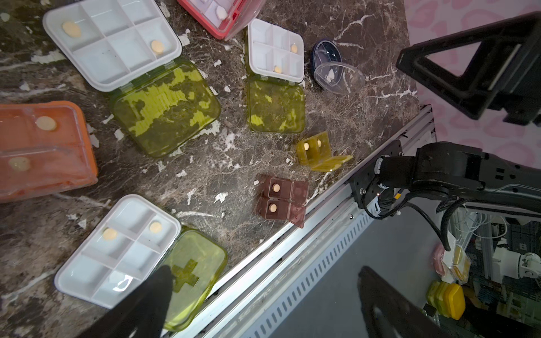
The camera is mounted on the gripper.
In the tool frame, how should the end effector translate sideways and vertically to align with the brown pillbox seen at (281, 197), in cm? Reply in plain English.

The alignment correction needed for the brown pillbox seen at (281, 197) in the gripper frame is 2.4 cm right and 6.9 cm down.

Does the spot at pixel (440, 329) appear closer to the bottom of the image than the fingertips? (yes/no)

Yes.

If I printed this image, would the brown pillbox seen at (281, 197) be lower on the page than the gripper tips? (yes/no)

No.

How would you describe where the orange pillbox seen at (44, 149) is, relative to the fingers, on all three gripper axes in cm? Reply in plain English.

Should be 18.0 cm left, 3.1 cm up and 8.3 cm forward.

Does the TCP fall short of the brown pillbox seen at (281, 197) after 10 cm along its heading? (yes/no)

yes

